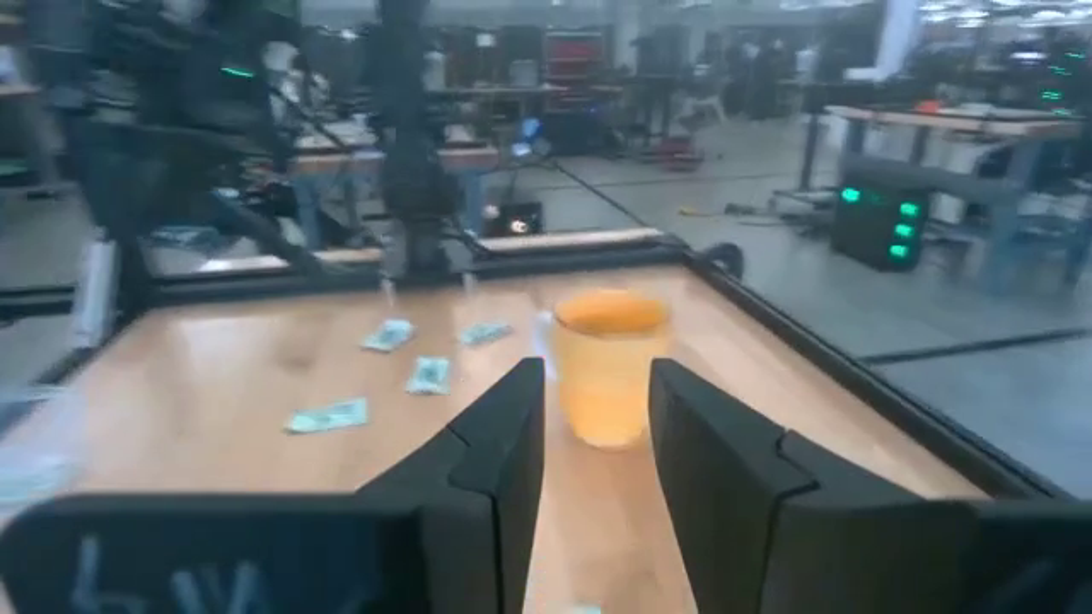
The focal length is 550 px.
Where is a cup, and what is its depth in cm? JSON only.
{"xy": [604, 374], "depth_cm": 38.3}
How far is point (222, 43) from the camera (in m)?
0.360
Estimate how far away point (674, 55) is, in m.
4.421
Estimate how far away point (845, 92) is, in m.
3.694
